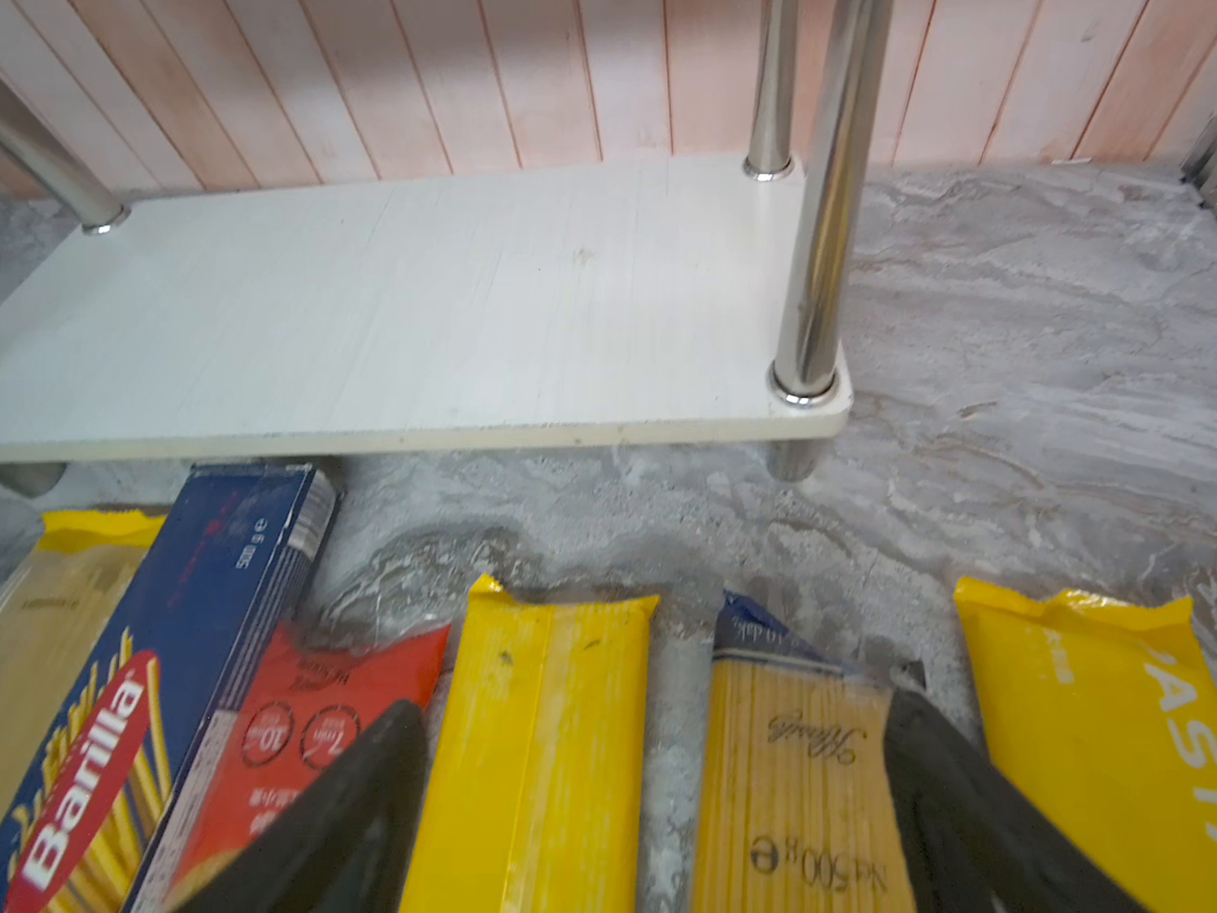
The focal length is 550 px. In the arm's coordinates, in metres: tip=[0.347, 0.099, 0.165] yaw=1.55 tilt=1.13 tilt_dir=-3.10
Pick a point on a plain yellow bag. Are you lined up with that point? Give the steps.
Plain yellow bag: at (547, 740)
Going straight down, the gripper lands at: (689, 804)
Gap right in the image: about -0.052 m
Gap up in the image: about 0.018 m
Image right, in the arm's axes = (cos(yaw), sin(yaw)) = (cos(1.55), sin(1.55)) = (0.021, 1.000)
Image up, in the arm's axes = (-sin(yaw), cos(yaw)) = (-1.000, 0.021)
Move = gap right * image right + gap up * image up = -0.052 * (0.021, 1.000) + 0.018 * (-1.000, 0.021) = (-0.019, -0.052) m
New position = tip + move = (0.347, 0.099) + (-0.019, -0.052) = (0.328, 0.047) m
Length of the move = sqrt((-0.019)^2 + (-0.052)^2) = 0.055 m
Lined up (within 0.02 m)? 0.055 >= 0.02, so no
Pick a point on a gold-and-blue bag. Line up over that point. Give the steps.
Gold-and-blue bag: at (791, 765)
Going straight down, the gripper lands at: (689, 804)
Gap right in the image: about 0.040 m
Gap up in the image: about 0.009 m
Image right, in the arm's axes = (cos(yaw), sin(yaw)) = (cos(1.55), sin(1.55)) = (0.021, 1.000)
Image up, in the arm's axes = (-sin(yaw), cos(yaw)) = (-1.000, 0.021)
Move = gap right * image right + gap up * image up = 0.040 * (0.021, 1.000) + 0.009 * (-1.000, 0.021) = (-0.008, 0.040) m
New position = tip + move = (0.347, 0.099) + (-0.008, 0.040) = (0.339, 0.139) m
Length of the move = sqrt((-0.008)^2 + 0.040^2) = 0.041 m
Already lined up (within 0.02 m)? 0.041 >= 0.02, so no
